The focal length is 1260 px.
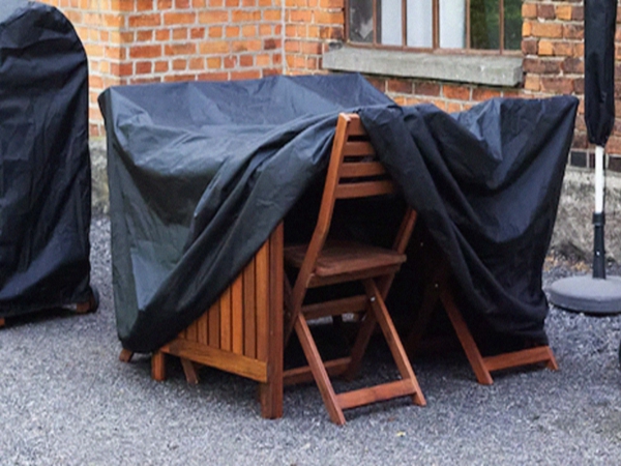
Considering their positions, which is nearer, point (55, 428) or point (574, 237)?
point (55, 428)

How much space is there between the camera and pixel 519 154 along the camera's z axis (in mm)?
5398

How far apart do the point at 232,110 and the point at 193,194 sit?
912 millimetres

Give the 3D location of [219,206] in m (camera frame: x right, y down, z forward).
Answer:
(-0.35, -0.10, 4.93)

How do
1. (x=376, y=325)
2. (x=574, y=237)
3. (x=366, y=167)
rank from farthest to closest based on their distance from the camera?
(x=574, y=237), (x=376, y=325), (x=366, y=167)

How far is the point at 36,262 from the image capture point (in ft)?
21.6

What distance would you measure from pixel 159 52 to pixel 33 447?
16.6 ft

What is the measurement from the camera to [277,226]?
15.8 feet

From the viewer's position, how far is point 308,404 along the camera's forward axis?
523 centimetres

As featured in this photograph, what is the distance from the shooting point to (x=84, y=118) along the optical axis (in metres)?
6.66

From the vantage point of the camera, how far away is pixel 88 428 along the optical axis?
4996 mm

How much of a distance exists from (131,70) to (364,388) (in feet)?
15.6

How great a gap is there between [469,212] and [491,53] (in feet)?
10.7

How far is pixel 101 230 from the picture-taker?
901cm

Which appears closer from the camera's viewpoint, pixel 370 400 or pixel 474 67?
pixel 370 400

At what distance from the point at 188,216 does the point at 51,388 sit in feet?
3.48

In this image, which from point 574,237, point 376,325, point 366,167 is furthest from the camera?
point 574,237

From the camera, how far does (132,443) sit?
189 inches

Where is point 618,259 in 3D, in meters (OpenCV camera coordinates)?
(1.82, 0.16, 7.50)

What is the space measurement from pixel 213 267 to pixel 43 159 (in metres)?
1.90

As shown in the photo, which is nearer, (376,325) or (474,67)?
(376,325)

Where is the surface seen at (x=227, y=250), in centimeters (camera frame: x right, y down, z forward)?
(-32, 7, 493)

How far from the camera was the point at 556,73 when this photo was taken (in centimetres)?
762
